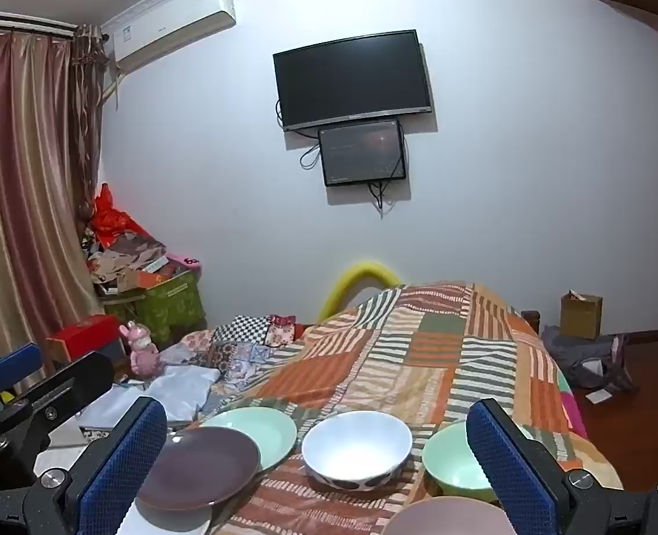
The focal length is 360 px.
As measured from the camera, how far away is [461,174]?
63.81 inches

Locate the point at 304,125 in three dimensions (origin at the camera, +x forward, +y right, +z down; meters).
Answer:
(1.677, -0.116, -0.704)

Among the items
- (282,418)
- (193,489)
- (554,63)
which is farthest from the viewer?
(554,63)

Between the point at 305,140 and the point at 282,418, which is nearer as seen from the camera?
the point at 282,418

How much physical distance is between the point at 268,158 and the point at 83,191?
1.24 metres

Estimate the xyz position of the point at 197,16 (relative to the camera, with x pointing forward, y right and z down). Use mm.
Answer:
(1576, -711, -1449)

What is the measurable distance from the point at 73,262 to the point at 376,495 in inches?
76.49

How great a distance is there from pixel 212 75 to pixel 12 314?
166.5 centimetres

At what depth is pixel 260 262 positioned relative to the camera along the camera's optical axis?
197.2cm

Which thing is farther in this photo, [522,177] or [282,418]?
[522,177]

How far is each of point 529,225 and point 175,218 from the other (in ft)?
6.51

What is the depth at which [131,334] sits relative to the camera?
114.6 centimetres

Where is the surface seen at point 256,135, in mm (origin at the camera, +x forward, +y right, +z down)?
(1818, -383, -714)

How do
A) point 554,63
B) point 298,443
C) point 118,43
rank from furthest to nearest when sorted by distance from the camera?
1. point 118,43
2. point 554,63
3. point 298,443

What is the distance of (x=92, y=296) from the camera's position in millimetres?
1657

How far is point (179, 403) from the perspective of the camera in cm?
85.4

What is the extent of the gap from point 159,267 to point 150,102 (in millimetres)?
1073

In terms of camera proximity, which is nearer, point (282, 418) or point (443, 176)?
point (282, 418)

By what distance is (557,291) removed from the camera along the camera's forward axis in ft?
5.31

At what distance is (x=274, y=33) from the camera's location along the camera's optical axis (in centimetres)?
165.6

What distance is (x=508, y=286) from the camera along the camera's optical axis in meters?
1.68

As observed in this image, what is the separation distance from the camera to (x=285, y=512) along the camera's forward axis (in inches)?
13.92

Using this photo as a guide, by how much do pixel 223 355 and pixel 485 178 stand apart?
1416mm
